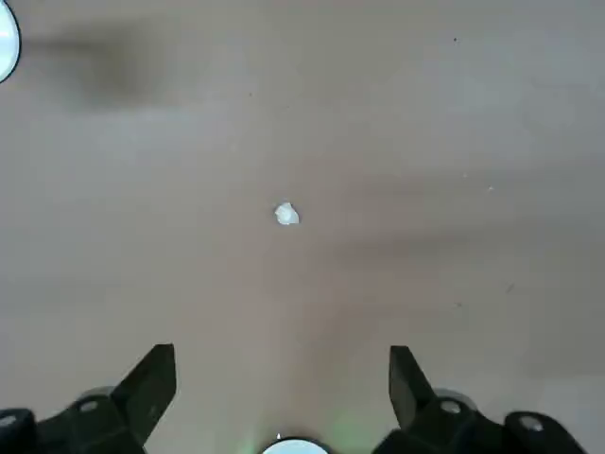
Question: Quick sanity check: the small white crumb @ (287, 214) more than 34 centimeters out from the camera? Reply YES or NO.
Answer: YES

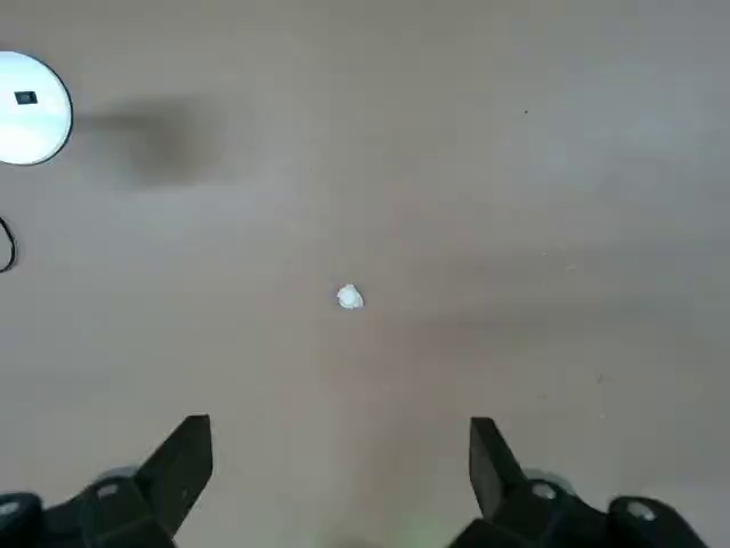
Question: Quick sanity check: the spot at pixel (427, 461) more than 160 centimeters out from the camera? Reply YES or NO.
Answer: NO

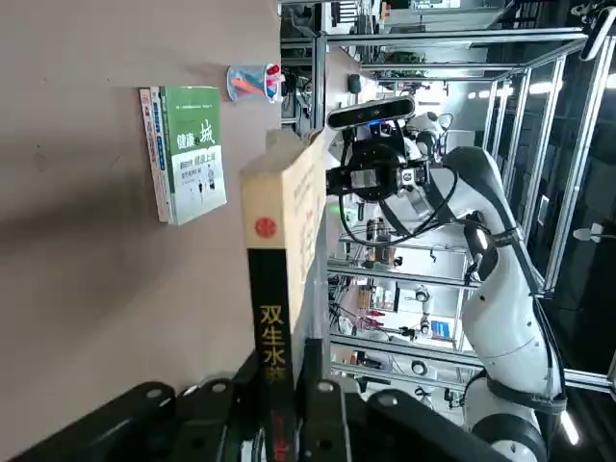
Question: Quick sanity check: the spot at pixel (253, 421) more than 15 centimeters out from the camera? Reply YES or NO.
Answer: NO

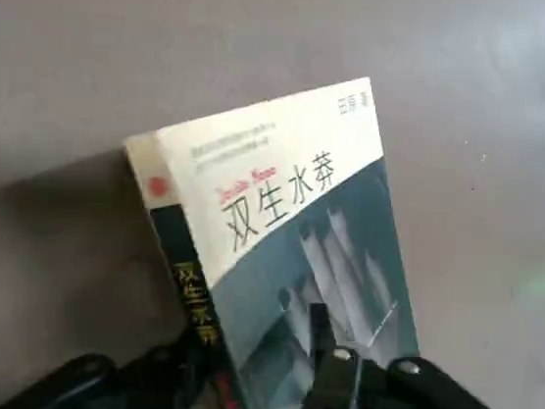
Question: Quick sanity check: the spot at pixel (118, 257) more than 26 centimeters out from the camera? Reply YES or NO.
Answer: NO

